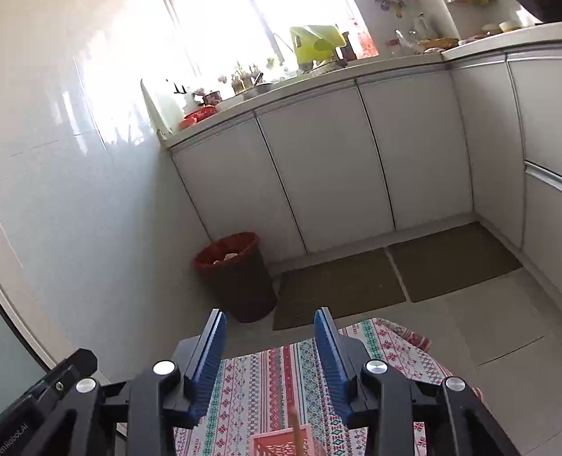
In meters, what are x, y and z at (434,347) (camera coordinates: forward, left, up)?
(0.626, -0.446, -0.332)

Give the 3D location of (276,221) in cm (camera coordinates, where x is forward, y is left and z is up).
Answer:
(115.4, 2.0, 2.7)

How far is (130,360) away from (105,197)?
1.548 ft

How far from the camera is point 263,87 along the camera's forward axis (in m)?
1.27

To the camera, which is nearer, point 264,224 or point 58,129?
point 58,129

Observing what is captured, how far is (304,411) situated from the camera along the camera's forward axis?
0.36 meters

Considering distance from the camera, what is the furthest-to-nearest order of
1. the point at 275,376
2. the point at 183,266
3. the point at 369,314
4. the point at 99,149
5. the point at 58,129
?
the point at 183,266
the point at 369,314
the point at 99,149
the point at 58,129
the point at 275,376

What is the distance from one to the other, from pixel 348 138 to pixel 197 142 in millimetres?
600

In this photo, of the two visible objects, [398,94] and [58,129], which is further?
[398,94]

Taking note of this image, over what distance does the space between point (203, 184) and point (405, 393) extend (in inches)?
44.97

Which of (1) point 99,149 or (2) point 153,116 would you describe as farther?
(2) point 153,116

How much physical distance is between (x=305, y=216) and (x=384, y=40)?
115.2cm

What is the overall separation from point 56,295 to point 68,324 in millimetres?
70

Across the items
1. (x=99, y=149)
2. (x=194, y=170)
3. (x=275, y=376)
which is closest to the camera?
(x=275, y=376)

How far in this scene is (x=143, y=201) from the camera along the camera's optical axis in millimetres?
841

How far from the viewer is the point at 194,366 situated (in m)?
0.08

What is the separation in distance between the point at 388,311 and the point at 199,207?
0.88 metres

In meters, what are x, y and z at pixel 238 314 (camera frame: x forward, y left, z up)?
(1.046, 0.171, -0.349)

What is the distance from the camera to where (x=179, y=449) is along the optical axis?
0.33 meters

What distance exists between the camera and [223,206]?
1.15 m

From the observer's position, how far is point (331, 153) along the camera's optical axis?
3.294 feet

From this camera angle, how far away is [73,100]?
57.9 cm

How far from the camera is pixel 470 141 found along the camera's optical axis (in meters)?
0.86
